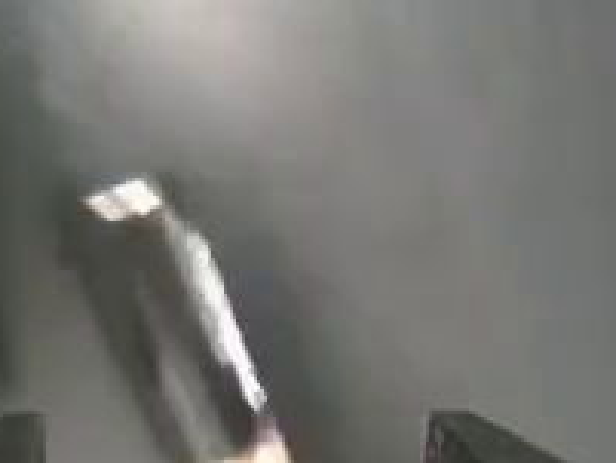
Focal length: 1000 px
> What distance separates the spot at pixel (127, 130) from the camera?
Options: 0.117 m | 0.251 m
0.117 m
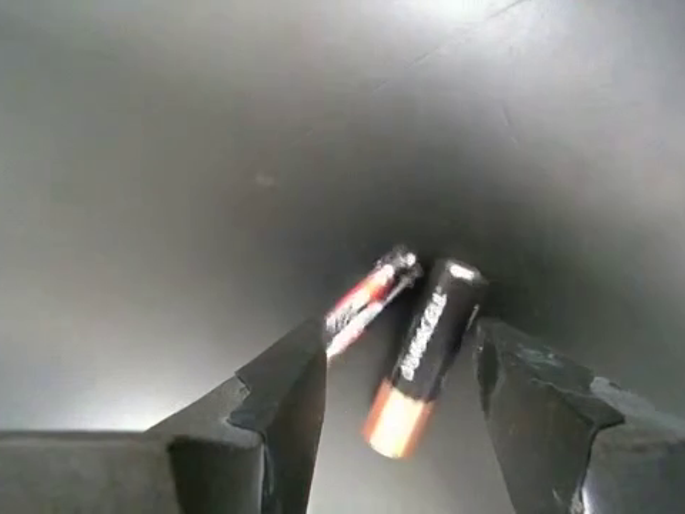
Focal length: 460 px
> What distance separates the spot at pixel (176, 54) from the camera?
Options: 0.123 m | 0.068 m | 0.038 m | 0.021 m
0.123 m
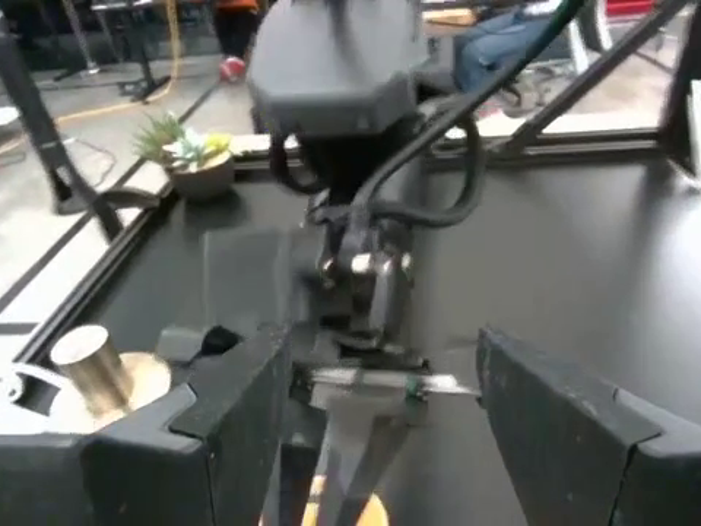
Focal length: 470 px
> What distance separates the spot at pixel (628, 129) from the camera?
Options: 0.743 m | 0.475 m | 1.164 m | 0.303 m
0.743 m
